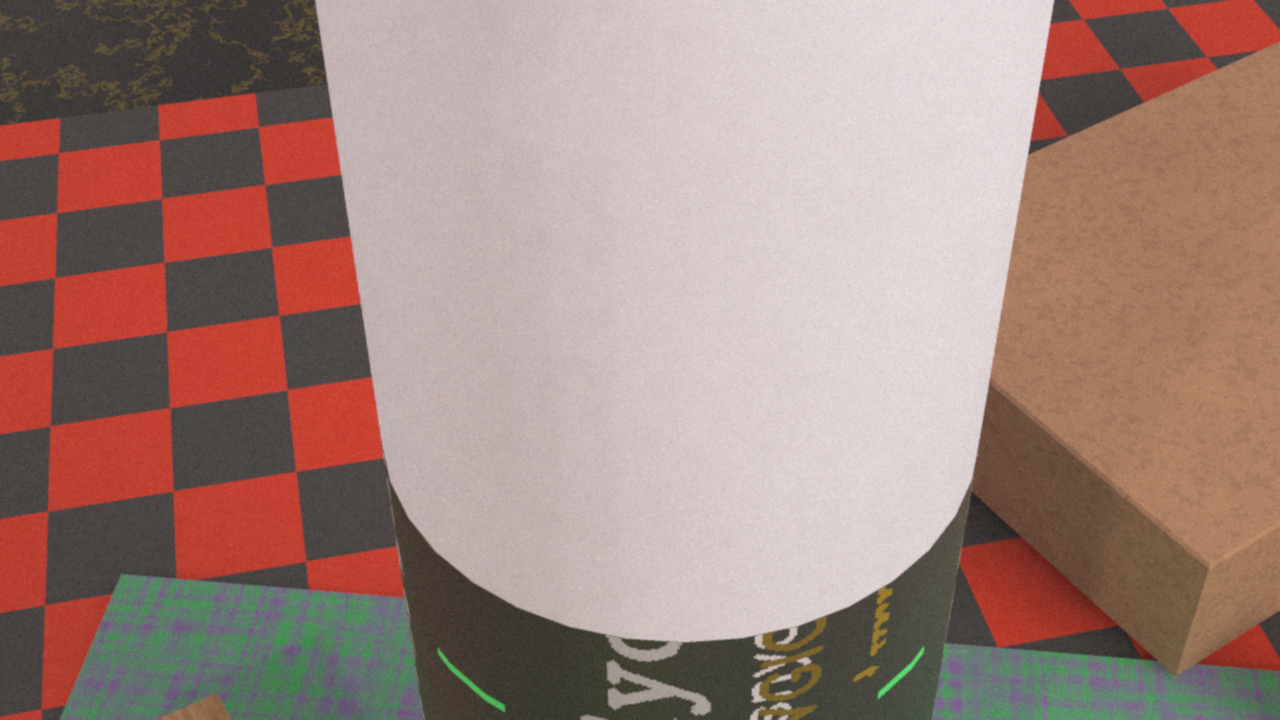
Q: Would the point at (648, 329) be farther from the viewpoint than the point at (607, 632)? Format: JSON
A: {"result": false}
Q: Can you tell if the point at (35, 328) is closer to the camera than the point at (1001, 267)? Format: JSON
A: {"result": false}
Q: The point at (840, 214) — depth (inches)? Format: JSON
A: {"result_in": 7.5}
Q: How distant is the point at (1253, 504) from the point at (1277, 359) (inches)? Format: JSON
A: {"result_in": 2.0}
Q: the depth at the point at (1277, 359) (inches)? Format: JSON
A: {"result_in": 17.4}
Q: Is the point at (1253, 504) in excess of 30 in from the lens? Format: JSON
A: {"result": false}
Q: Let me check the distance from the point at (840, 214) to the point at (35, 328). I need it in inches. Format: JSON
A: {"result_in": 15.0}
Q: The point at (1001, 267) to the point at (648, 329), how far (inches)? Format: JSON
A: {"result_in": 2.0}
